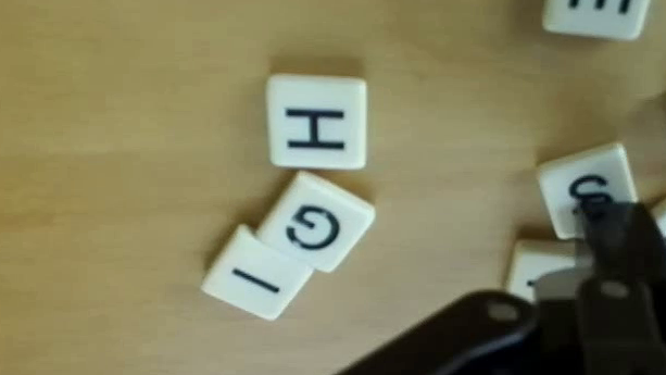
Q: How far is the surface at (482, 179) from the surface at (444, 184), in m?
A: Roughly 0.008 meters in a straight line.
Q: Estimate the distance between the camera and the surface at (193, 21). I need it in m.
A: 0.152 meters.
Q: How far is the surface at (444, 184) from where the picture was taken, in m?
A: The camera is 0.168 meters from the surface at (444, 184).
